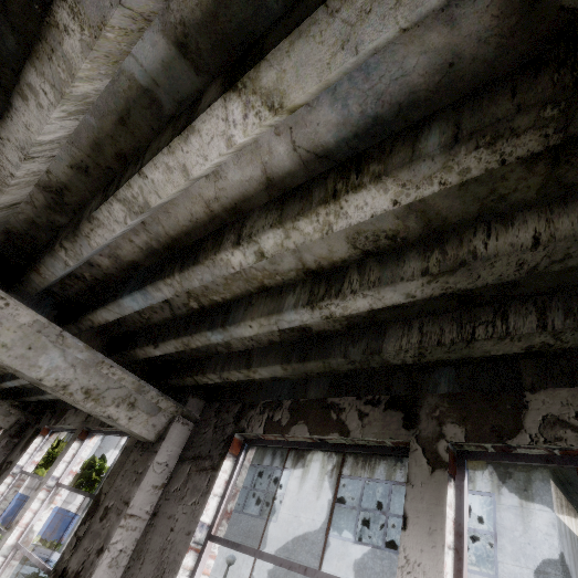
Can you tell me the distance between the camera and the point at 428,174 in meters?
1.24

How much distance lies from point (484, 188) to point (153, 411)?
11.4 ft

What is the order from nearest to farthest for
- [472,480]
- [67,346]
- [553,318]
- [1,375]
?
[553,318]
[67,346]
[1,375]
[472,480]

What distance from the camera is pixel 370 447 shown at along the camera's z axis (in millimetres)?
2461

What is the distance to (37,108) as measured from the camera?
1598 millimetres

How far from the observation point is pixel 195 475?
3249 millimetres

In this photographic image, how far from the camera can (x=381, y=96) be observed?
1264 millimetres

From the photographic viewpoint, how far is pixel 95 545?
3085mm

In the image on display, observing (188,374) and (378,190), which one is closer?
(378,190)

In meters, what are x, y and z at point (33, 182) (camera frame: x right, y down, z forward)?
(-1.54, -0.64, 2.23)

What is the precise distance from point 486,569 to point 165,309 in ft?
92.3

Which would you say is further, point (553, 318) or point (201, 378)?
point (201, 378)

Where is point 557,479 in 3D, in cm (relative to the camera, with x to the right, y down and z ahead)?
(814, 576, 1018)

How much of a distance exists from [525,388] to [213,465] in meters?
2.59

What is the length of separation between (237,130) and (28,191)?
5.69ft

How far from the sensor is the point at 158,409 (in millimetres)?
3597

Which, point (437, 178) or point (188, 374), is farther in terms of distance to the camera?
point (188, 374)

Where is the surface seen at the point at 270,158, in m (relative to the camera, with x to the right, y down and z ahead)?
(-0.08, -0.57, 1.59)

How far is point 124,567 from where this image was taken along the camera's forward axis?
9.89 feet

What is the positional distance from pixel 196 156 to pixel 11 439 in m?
8.66

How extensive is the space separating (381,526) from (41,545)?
24.9 meters

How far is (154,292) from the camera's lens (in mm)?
2462

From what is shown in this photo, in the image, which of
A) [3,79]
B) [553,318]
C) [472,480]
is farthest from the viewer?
[472,480]
